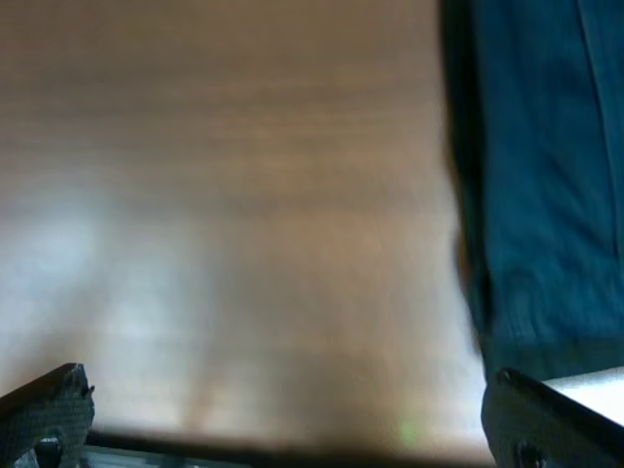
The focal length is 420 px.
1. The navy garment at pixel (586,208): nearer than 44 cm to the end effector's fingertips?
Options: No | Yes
Yes
